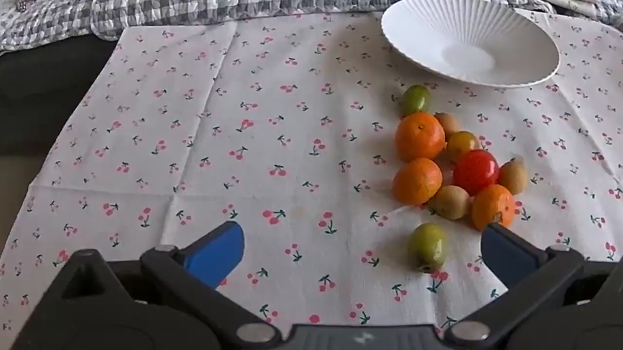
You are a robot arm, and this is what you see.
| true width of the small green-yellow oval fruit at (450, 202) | 2.7 cm |
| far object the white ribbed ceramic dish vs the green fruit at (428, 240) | the white ribbed ceramic dish |
